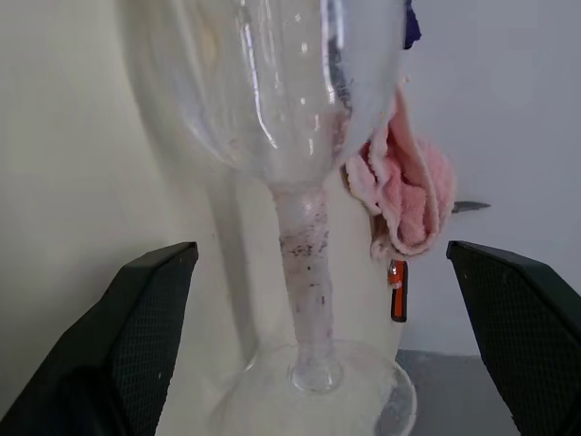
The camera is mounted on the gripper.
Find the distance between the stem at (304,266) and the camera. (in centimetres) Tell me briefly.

In this image, the depth of the stem at (304,266) is roughly 10.7 centimetres.

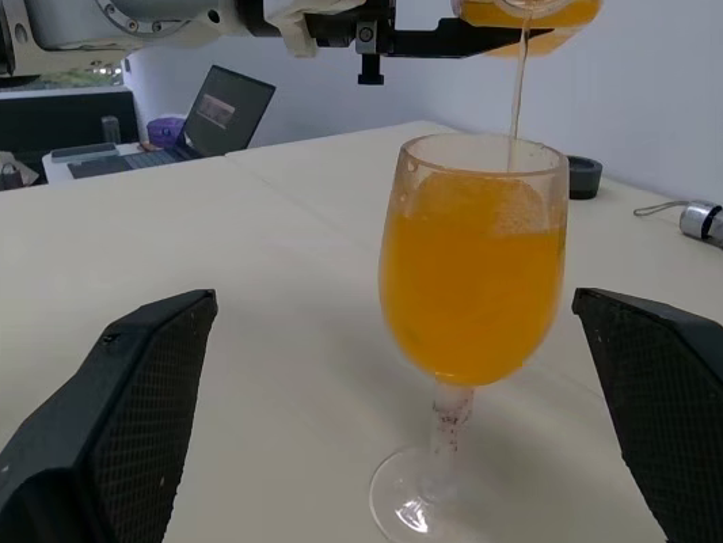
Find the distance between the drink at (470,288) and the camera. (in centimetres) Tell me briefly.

In this image, the depth of the drink at (470,288) is roughly 18.7 centimetres.

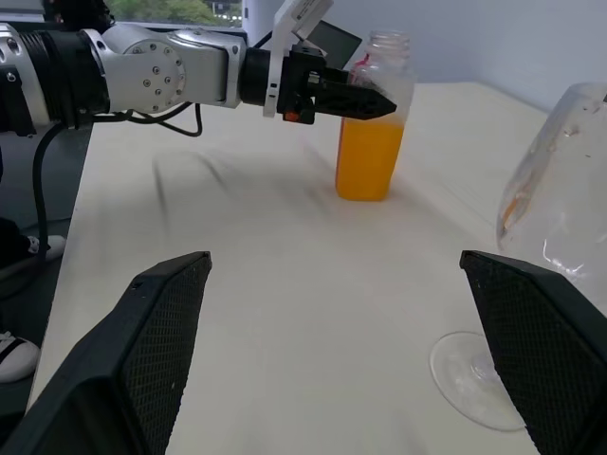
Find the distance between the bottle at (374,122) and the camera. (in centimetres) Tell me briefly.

In this image, the depth of the bottle at (374,122) is roughly 34.1 centimetres.

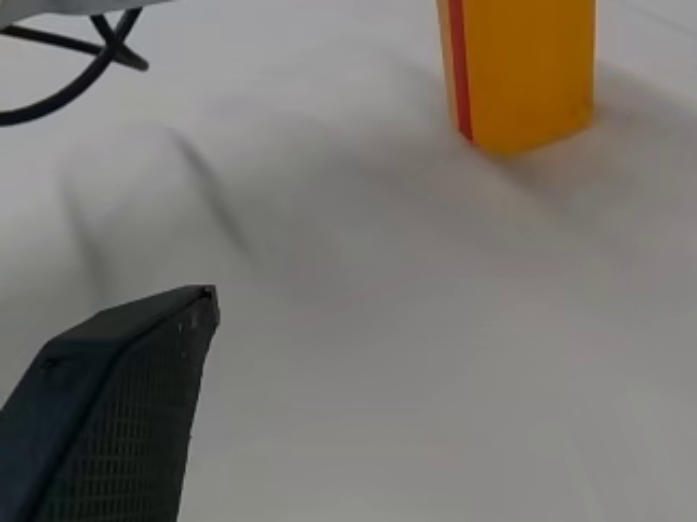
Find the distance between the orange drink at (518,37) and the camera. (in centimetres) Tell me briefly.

In this image, the depth of the orange drink at (518,37) is roughly 32.0 centimetres.

